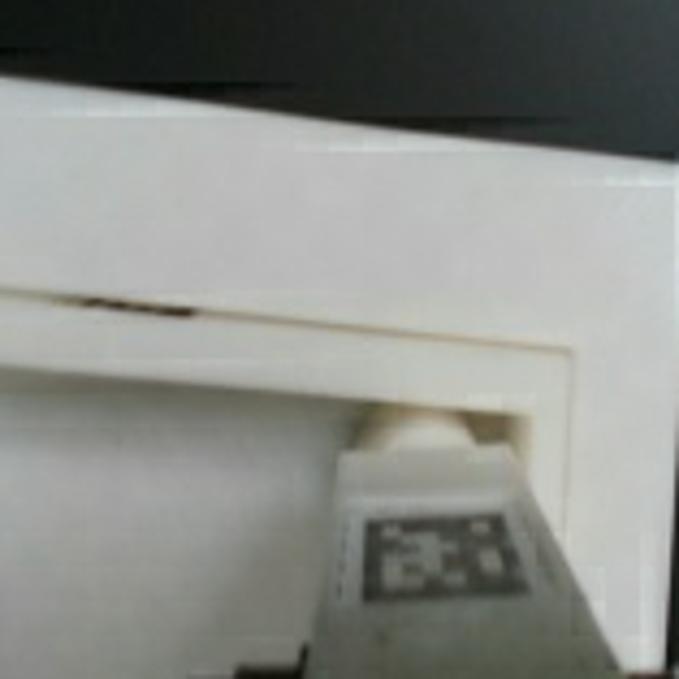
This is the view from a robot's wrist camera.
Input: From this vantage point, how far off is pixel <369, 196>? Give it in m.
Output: around 0.119m
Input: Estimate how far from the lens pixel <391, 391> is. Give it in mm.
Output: around 121mm
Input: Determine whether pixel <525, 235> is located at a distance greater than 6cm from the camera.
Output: yes
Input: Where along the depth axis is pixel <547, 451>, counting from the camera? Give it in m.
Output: around 0.121m
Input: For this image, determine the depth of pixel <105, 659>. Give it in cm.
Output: around 15.3cm
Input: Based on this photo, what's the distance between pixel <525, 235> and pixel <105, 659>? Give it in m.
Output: around 0.103m
